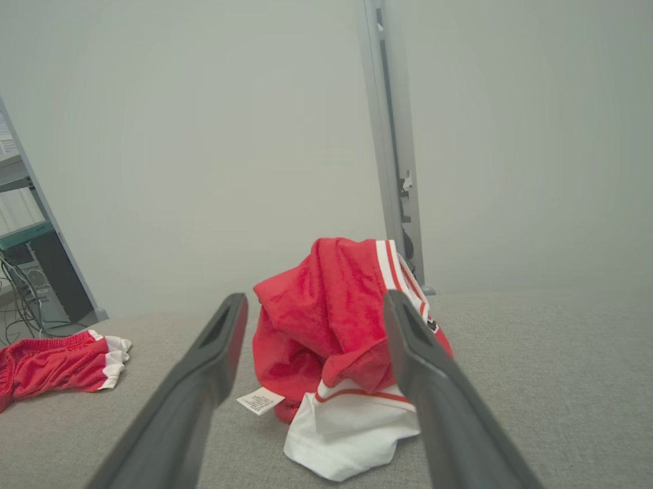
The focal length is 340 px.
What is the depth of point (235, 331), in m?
0.09
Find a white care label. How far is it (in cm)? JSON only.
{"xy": [260, 399], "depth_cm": 26.3}
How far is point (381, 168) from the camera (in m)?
0.67
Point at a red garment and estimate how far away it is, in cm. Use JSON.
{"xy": [321, 333], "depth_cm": 24.3}
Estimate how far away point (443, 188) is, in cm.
64.4
